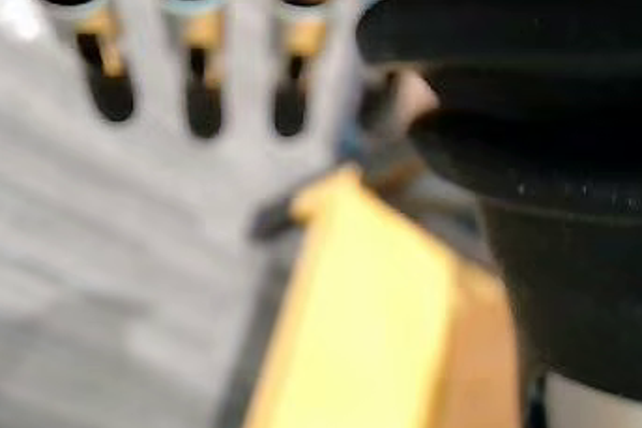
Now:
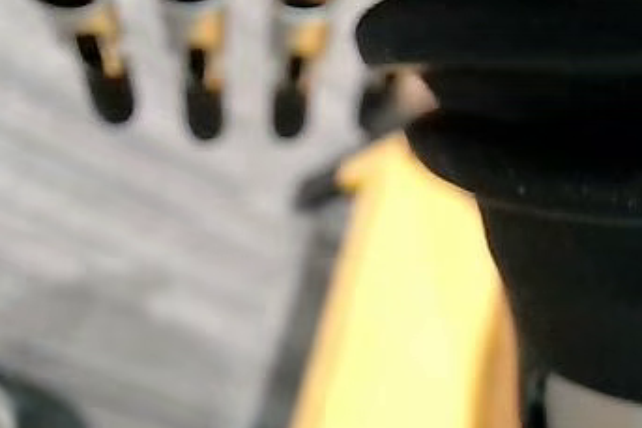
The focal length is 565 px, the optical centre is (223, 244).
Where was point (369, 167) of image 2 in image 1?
[320, 199]
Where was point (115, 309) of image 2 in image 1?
[55, 341]
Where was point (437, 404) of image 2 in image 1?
out of view
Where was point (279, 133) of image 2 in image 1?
on the gripper
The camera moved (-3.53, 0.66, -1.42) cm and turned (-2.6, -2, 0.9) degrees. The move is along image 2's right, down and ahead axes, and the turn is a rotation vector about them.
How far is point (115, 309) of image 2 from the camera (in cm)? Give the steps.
In image 1: (55, 341)
Lens distortion: small
Corrected for the turn = (55, 341) rotated by (2.6, 2, -0.9) degrees = (79, 316)
Parallax in x = 79 - 115 = -36 px
Pixels from centre = 79 - 223 = -144 px
Depth = (focal length · move right - pixels from centre · move ahead) / parallax = (565 · (-3.53) - (-144) · (-1.42)) / (-36) = (-1994.45 - 204.48) / (-36) = -2198.93 / (-36) = 61.1 cm
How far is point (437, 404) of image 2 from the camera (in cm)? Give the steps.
In image 1: out of view, so can't triangulate
Depth by eye ≈ 50.5 cm
